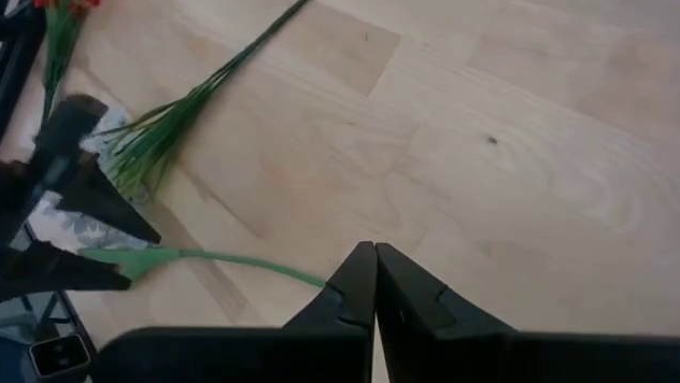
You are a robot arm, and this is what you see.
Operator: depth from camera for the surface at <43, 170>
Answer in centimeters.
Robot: About 22.3 cm.
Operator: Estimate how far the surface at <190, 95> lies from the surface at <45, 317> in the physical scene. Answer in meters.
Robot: About 0.316 m.
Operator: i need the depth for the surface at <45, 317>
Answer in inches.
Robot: About 15.8 in.
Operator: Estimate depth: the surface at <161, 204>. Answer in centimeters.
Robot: About 35.2 cm.
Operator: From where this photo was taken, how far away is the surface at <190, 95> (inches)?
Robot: About 13.0 in.
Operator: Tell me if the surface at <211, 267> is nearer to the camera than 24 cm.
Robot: No.
